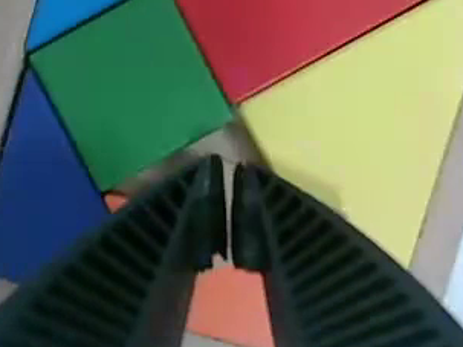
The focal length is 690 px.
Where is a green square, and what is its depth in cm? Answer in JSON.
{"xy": [130, 84], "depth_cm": 15.5}
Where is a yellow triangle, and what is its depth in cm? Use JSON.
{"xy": [358, 126], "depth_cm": 15.7}
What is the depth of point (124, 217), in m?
0.112
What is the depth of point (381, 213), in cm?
15.8
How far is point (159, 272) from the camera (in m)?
0.101
